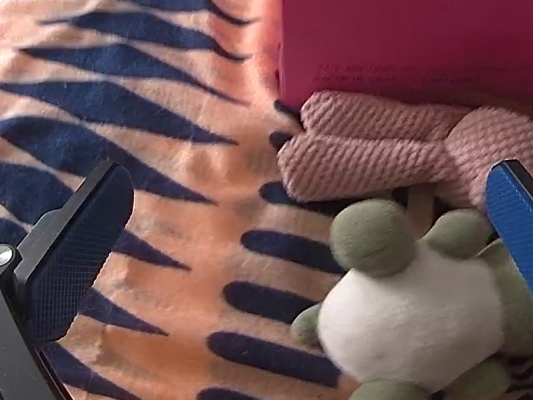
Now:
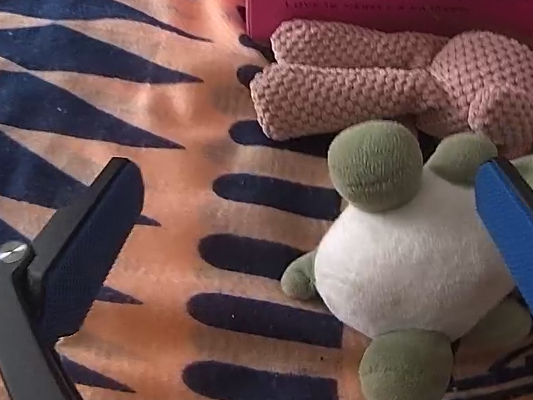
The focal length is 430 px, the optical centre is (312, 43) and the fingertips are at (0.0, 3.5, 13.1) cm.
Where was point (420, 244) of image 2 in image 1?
[403, 309]
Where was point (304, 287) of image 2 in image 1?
[309, 334]
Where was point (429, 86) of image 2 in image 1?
[441, 160]
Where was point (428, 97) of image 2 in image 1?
[439, 170]
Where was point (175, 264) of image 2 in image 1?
[200, 304]
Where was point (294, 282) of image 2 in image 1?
[302, 328]
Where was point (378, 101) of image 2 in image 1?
[392, 173]
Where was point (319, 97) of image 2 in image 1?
[338, 166]
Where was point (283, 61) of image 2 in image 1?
[310, 130]
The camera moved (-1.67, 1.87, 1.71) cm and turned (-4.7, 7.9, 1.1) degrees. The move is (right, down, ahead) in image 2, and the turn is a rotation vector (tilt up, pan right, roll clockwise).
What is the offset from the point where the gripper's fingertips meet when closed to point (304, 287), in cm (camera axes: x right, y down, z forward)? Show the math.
In image 1: (309, 334)
Lens distortion: large, but it has little effect on this depth
With the camera's turn undone = (309, 334) rotated by (4.7, -7.9, -1.1) degrees = (256, 288)
Parallax in x = 256 − 304 = -48 px
Pixels from centre = 256 − 312 = -56 px
Depth = (focal length × move right − pixels from centre × move ahead) ÷ parallax = (430 × (-1.67) − (-56) × 1.71) ÷ (-48) = (-718.1 − (-95.76)) ÷ (-48) = -622.34 ÷ (-48) = 13.0 cm
Right of the camera ≈ -0.3 cm
Down from the camera ≈ 8.4 cm
Offset = (right, down, depth) − fingertips = (-0.3, 8.4, 13.0) − (0.0, 3.5, 13.1) = (-0.3, 4.9, -0.1) cm
Is that point where the fingertips would close? no
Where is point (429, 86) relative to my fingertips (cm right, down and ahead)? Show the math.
In image 1: (441, 160)
Lens distortion: too large to triangulate
Estimated depth ≈ 17.9 cm
Right of the camera ≈ 5.0 cm
Down from the camera ≈ 1.9 cm
Offset = (right, down, depth) − fingertips = (5.0, 1.9, 17.9) − (0.0, 3.5, 13.1) = (5.0, -1.6, 4.8) cm
Is that point where the fingertips would close? no
